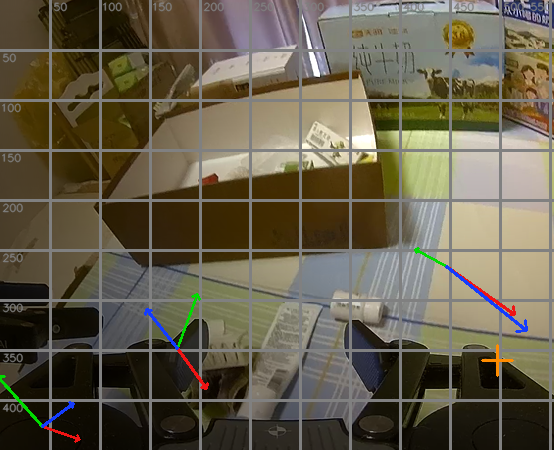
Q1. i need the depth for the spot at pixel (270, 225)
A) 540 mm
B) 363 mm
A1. B

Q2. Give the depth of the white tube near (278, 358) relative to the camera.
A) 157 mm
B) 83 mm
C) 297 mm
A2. C

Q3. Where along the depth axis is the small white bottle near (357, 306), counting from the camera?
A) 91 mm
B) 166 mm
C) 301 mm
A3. C

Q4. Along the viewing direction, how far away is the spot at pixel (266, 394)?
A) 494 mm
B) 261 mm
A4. B

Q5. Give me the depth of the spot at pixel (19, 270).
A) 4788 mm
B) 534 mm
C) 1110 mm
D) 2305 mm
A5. C

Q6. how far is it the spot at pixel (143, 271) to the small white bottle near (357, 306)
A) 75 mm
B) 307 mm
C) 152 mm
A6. B

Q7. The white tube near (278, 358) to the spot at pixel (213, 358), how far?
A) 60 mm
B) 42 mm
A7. A

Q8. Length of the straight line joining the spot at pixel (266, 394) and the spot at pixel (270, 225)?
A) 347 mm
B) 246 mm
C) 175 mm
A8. C

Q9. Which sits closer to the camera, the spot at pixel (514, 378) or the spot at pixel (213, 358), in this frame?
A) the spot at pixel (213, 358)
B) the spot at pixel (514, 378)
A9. B

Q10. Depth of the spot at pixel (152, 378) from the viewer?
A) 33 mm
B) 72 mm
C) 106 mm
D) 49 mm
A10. B

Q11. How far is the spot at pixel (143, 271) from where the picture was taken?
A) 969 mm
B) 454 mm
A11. B

